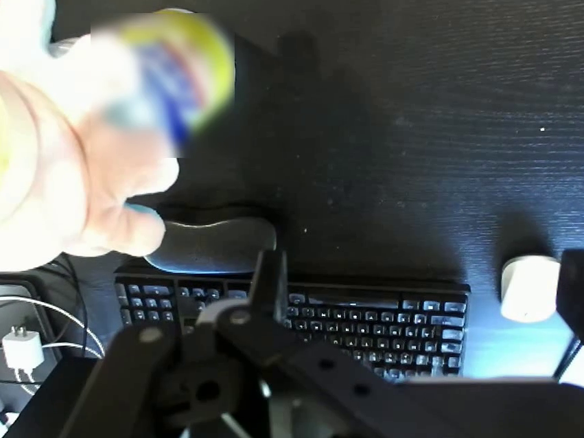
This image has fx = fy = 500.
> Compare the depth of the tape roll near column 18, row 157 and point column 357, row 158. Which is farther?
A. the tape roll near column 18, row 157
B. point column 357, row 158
B
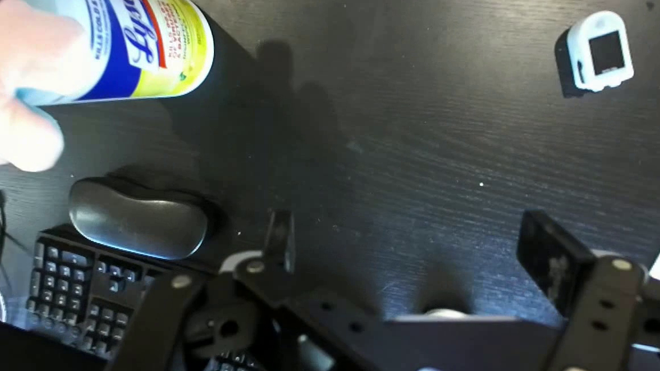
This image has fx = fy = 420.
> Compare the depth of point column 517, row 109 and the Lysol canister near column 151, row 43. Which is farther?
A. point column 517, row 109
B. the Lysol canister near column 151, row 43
A
